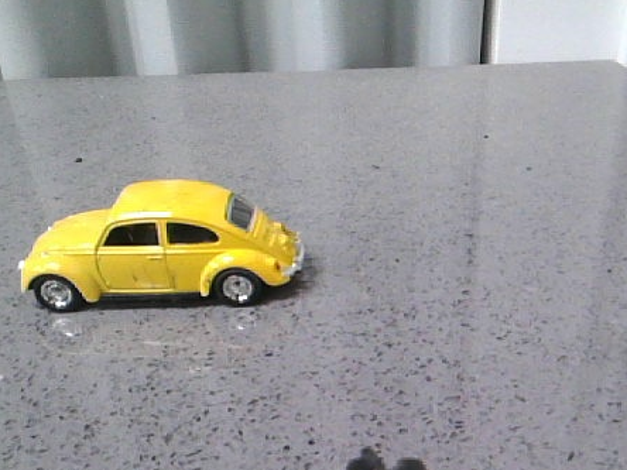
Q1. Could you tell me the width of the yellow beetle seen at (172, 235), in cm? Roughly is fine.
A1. 5 centimeters

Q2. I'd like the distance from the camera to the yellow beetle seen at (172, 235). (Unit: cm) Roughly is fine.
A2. 27 centimeters

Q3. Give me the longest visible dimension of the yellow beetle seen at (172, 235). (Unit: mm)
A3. 105 millimeters

